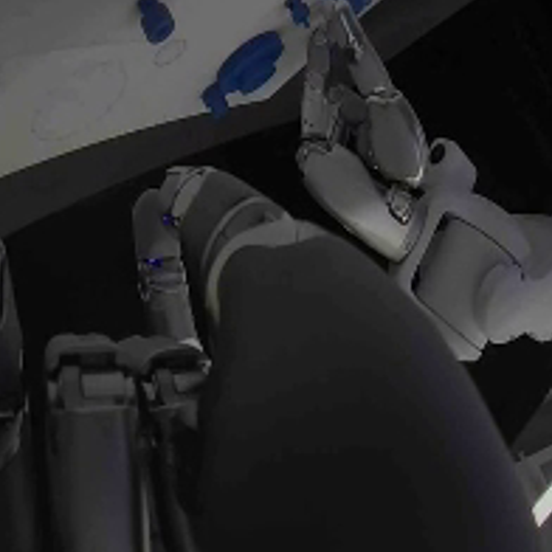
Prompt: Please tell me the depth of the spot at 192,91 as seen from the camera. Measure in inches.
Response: About 11.7 inches.

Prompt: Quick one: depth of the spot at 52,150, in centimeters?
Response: About 21.3 centimeters.

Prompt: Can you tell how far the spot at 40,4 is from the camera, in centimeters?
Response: About 9.7 centimeters.

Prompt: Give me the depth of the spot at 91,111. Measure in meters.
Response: About 0.211 meters.

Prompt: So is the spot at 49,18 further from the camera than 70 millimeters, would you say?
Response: Yes.

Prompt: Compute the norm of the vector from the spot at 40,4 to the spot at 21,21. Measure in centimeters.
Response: About 0.8 centimeters.

